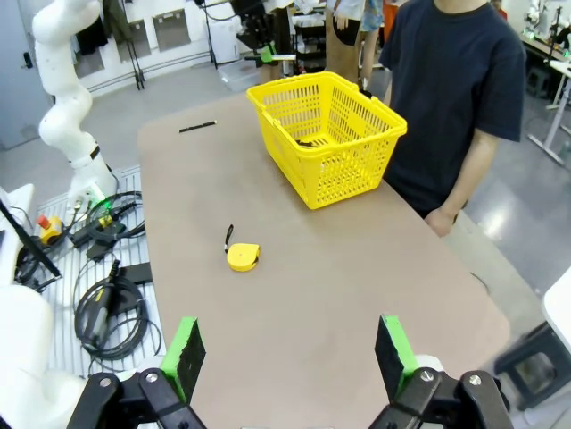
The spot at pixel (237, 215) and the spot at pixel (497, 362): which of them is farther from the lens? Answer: the spot at pixel (497, 362)
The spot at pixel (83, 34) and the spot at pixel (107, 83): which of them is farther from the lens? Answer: the spot at pixel (107, 83)
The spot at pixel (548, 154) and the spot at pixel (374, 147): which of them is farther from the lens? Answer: the spot at pixel (548, 154)
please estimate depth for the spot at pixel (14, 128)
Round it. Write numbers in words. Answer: three hundred one centimetres
